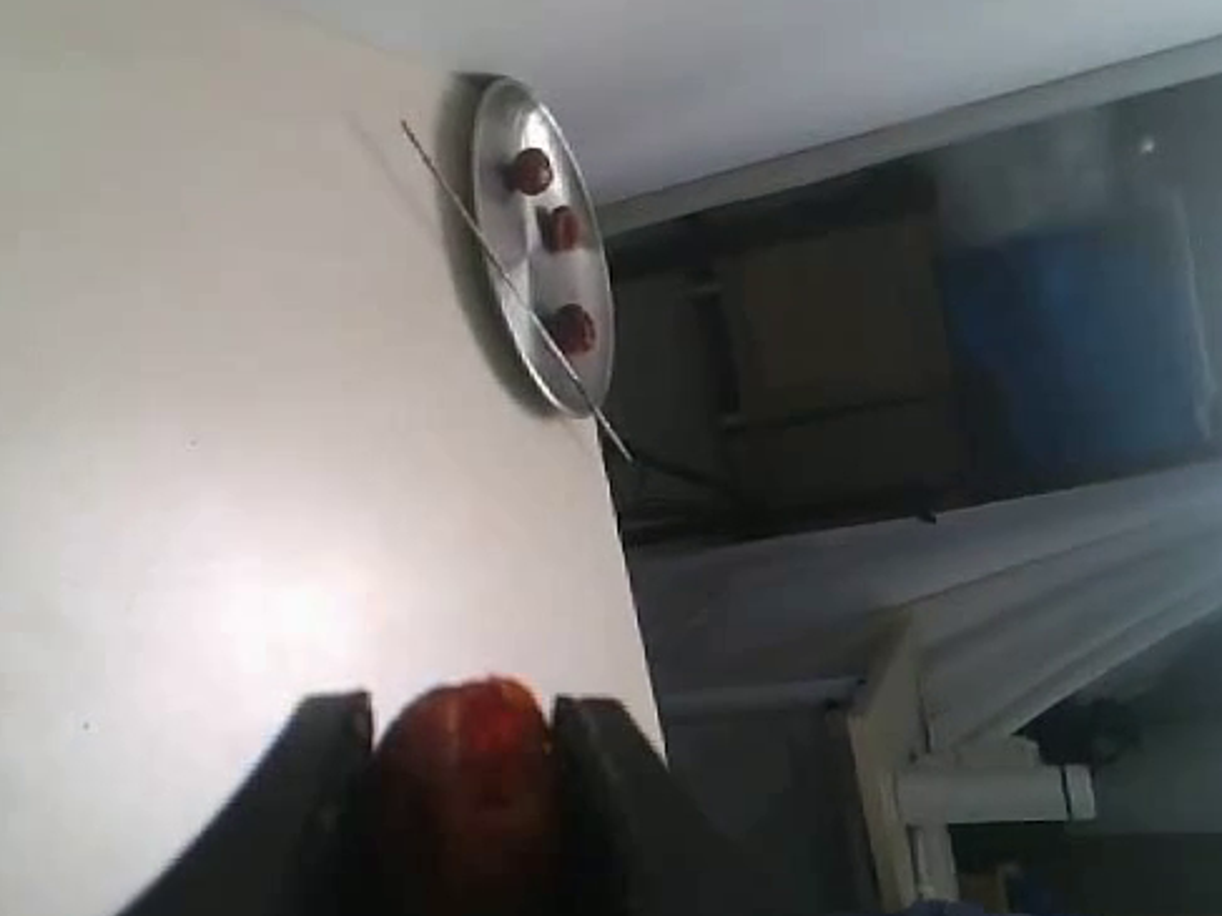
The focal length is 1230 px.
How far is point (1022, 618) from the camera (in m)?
1.967
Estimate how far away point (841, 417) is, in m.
3.338
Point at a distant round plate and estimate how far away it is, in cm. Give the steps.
Location: (538, 287)
Edge pixels: (482, 98), (604, 403)
Size in the image = √((604 − 482)² + (403 − 98)²) = 328 px
Physical size ≈ 20.3 cm
Distance from the camera = focal length × physical size / size in the image = 1230 × 20.3 / 328 = 76.1 cm
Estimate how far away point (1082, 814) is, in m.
1.480
